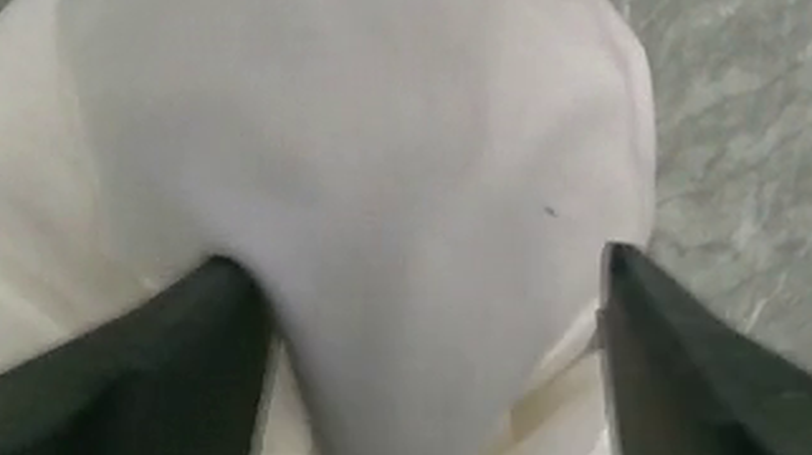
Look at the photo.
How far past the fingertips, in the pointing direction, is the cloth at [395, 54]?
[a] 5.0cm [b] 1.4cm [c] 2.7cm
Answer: a
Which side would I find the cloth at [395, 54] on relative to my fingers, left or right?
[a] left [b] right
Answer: a
